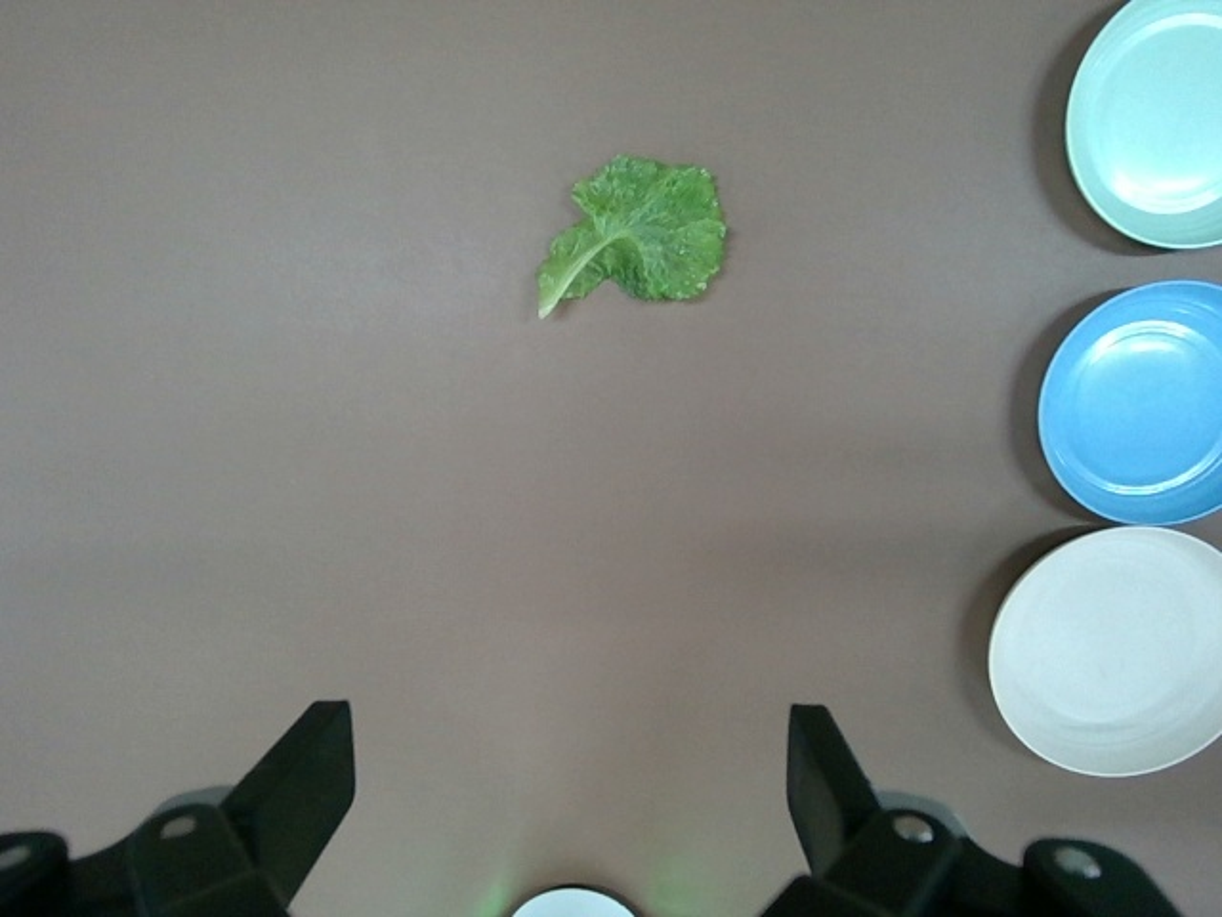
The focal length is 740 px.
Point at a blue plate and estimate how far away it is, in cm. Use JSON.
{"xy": [1131, 400], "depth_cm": 60.2}
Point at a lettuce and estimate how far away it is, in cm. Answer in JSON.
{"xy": [652, 234], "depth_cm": 59.2}
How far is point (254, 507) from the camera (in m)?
0.657
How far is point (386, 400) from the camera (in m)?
0.637
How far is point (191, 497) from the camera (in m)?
0.658
